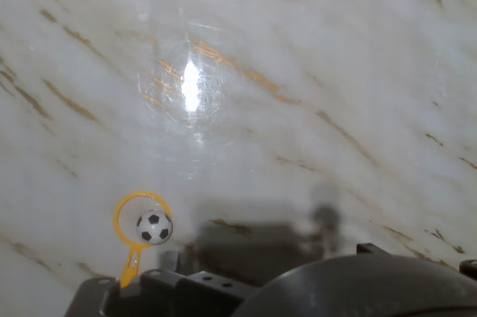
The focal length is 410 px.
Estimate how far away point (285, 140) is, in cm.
42.5
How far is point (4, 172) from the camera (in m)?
0.428
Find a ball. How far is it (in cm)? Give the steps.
Pixel: (154, 222)
Edge pixels: (137, 227), (172, 227)
Span in the image = 172 − 137 = 35 px
True span ≈ 3.5 cm
Distance from the camera = focal length × true span / span in the image = 410 × 3.5 / 35 = 41.0 cm
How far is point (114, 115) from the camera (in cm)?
42.6
